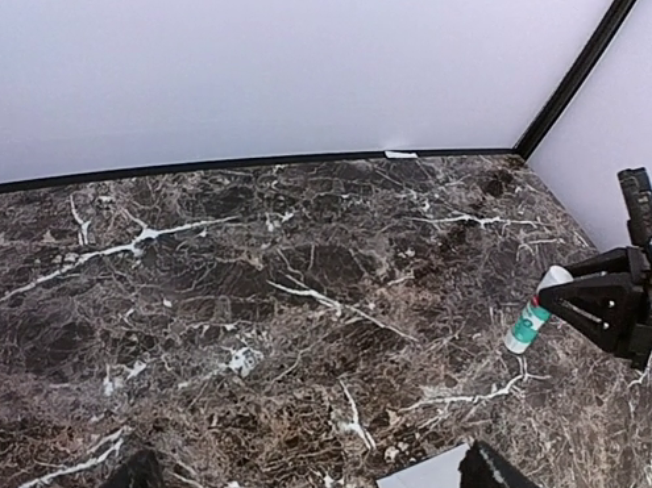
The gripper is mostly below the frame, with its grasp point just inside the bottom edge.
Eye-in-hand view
Input: How far is the glue stick at (526, 326) from my fingertips? A rough figure will do.
Output: Around 330 millimeters, I'd say.
